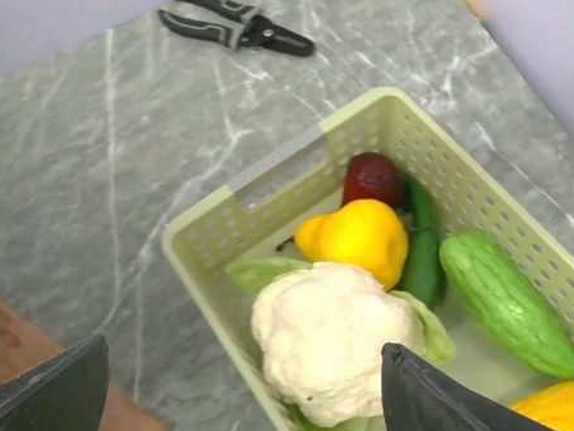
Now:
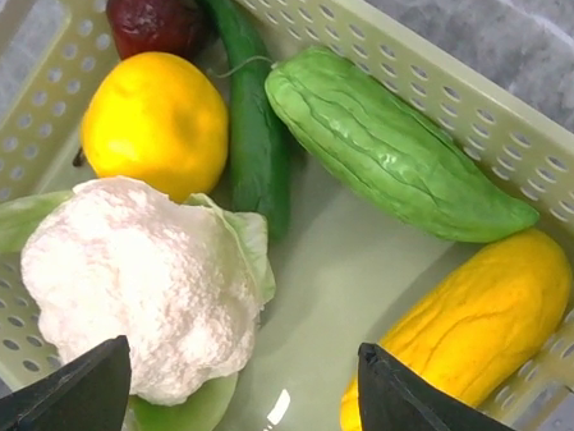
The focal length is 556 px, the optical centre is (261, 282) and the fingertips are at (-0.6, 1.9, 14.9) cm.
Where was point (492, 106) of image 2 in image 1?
out of view
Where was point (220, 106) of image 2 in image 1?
[407, 246]
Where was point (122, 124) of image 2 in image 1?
[358, 236]
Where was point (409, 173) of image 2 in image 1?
[527, 321]
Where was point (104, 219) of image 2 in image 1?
[349, 286]
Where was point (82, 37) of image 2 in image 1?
[323, 175]
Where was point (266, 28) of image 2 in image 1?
[438, 210]
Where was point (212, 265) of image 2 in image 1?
[414, 333]
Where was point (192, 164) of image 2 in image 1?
[388, 274]
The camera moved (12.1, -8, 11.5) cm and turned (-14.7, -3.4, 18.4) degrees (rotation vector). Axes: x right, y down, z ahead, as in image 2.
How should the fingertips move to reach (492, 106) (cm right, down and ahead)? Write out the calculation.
Same point in image 1: out of view, so can't triangulate
Estimated depth ≈ 19.0 cm
Right of the camera = (x − centre x) × depth ÷ focal length = (492 − 261) × 19.0 ÷ 556 = 7.9 cm
Down from the camera = (y − centre y) × depth ÷ focal length = (106 − 282) × 19.0 ÷ 556 = -6.0 cm
From the fingertips = (right, down, depth) − fingertips = (7.9, -6.0, 19.0) − (-0.6, 1.9, 14.9) = (8.5, -7.9, 4.1) cm
Would closing now pinch that exact spot? no
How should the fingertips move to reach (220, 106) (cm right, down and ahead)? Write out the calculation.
Same point in image 1: (407, 246)
Lens distortion: small
Without the rotation = (407, 246) rotated by (14.7, 3.4, -18.4) degrees = (408, 43)
Disparity in x = 408 − 220 = 188 px
Pixels from centre = 408 − 261 = 147 px
Depth = (focal length × move right − pixels from centre × move ahead) ÷ disparity = (556 × 12.1 − 147 × 11.5) ÷ 188 = (6727.6 − 1690.5) ÷ 188 = 5037.1 ÷ 188 = 26.8 cm
Right of the camera = (x − centre x) × depth ÷ focal length = (220 − 261) × 26.8 ÷ 556 = -2.0 cm
Down from the camera = (y − centre y) × depth ÷ focal length = (106 − 282) × 26.8 ÷ 556 = -8.5 cm
From the fingertips = (right, down, depth) − fingertips = (-2.0, -8.5, 26.8) − (-0.6, 1.9, 14.9) = (-1.4, -10.4, 11.9) cm
Would closing now pinch that exact spot? no
